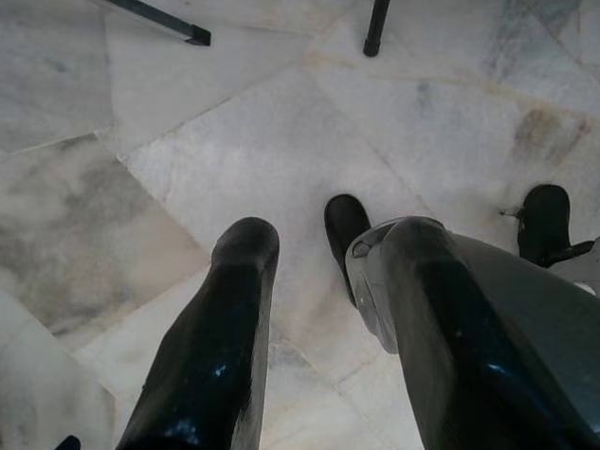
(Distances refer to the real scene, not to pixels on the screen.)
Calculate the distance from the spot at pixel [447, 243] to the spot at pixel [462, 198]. 0.566 m
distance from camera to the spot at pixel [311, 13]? 0.576 m
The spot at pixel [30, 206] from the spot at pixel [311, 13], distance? 0.536 m
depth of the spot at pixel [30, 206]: 0.623 m
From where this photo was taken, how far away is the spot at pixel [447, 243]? 0.085 m
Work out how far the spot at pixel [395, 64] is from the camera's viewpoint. 0.582 m
